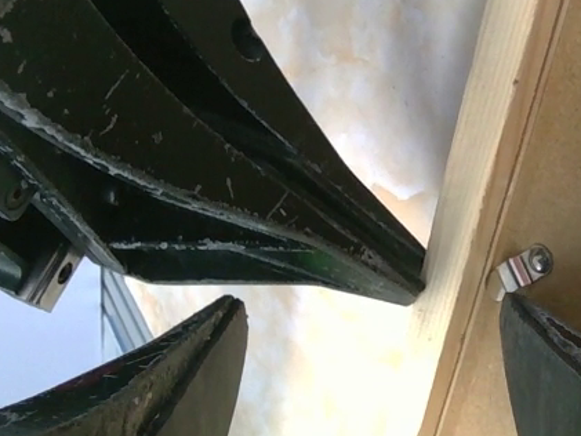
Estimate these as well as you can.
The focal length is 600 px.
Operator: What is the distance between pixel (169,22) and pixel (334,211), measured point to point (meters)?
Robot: 0.056 m
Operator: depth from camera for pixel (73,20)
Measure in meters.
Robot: 0.095 m
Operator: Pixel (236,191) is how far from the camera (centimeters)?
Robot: 12.6 cm
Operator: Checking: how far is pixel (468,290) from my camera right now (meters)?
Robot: 0.150 m
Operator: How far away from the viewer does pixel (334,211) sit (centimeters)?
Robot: 14.3 cm
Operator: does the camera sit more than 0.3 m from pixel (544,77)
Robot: no
